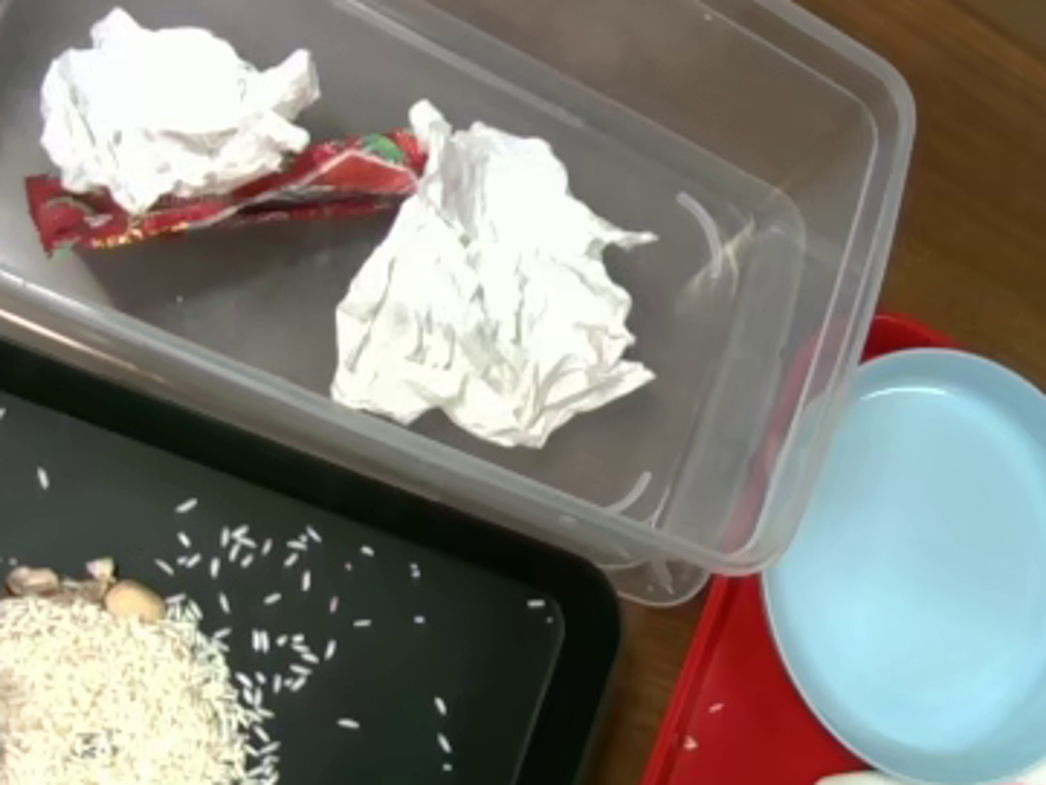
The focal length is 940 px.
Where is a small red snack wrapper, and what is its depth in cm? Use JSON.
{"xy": [346, 178], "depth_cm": 32.4}
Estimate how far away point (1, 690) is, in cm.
28.9
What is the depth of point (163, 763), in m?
0.303
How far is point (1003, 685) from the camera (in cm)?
41.6
